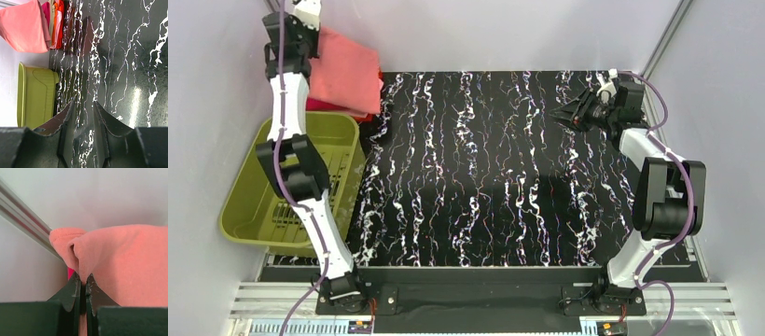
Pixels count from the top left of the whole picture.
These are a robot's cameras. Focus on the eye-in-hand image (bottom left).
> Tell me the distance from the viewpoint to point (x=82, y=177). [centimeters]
Approximately 23.9 cm.
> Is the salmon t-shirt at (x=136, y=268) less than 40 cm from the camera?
Yes.
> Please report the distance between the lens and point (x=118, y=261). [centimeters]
Approximately 17.9 cm.
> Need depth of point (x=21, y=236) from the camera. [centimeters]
Approximately 30.2 cm.
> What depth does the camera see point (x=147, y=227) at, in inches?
Approximately 8.3 in.
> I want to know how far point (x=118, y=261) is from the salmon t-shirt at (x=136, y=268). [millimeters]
Approximately 27 mm.
